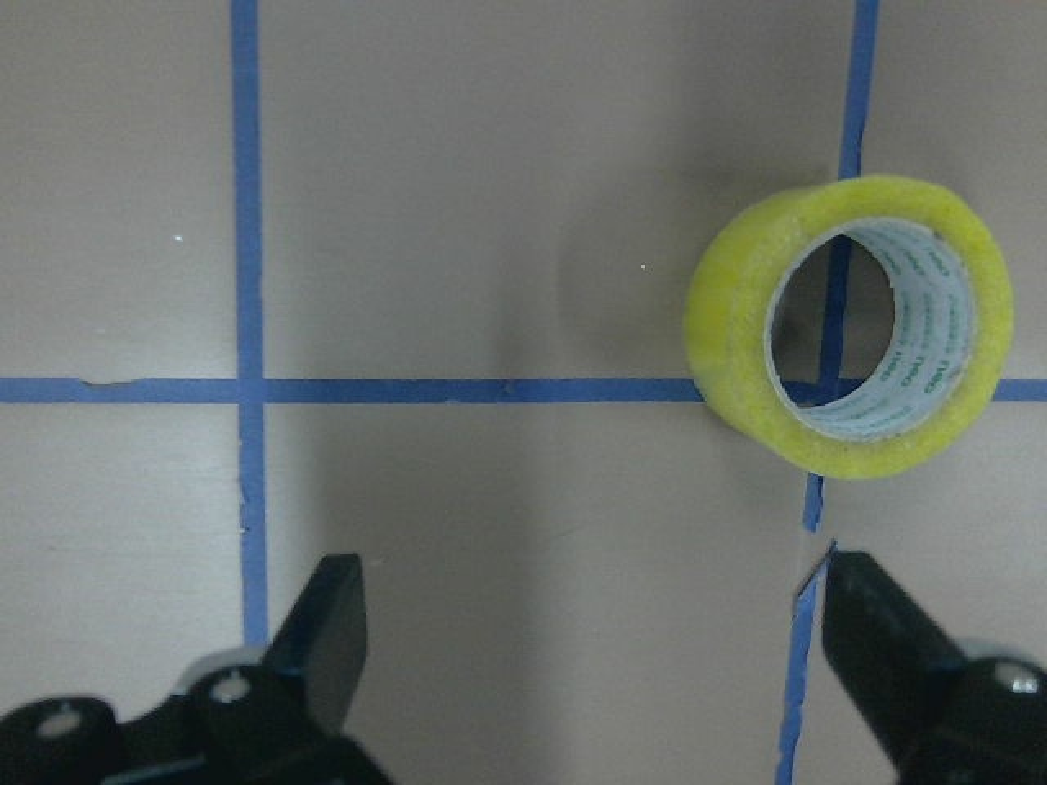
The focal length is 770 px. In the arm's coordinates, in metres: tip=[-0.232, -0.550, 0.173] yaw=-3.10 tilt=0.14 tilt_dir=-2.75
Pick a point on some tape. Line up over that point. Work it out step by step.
Tape: pixel (933, 383)
Spot straight below the gripper: (523, 422)
Error right in the picture ~ 0.158 m
Error up in the picture ~ 0.016 m
Picture right, in the arm's axes = (cos(yaw), sin(yaw)) = (cos(-3.10), sin(-3.10)) = (-0.999, -0.042)
Picture up, in the arm's axes = (-sin(yaw), cos(yaw)) = (0.042, -0.999)
Move = error right * picture right + error up * picture up = 0.158 * (-0.999, -0.042) + 0.016 * (0.042, -0.999) = (-0.157, -0.023) m
Goal = tip + move = (-0.232, -0.550) + (-0.157, -0.023) = (-0.389, -0.573) m
Distance to move = sqrt((-0.157)**2 + (-0.023)**2) = 0.159 m
Already lined up (within 0.02 m)? 0.159 >= 0.02, so no
